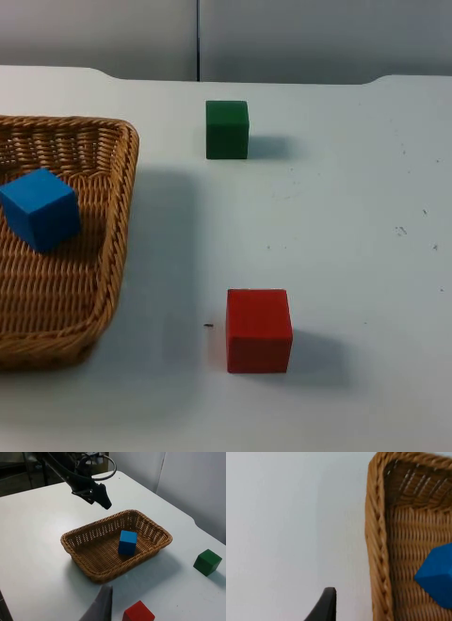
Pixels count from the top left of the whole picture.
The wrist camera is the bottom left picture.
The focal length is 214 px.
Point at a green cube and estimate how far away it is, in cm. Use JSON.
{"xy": [207, 562], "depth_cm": 61.0}
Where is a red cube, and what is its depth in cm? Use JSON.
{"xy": [138, 612], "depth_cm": 46.4}
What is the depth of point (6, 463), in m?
2.391
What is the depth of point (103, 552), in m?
0.656
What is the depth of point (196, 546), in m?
0.731
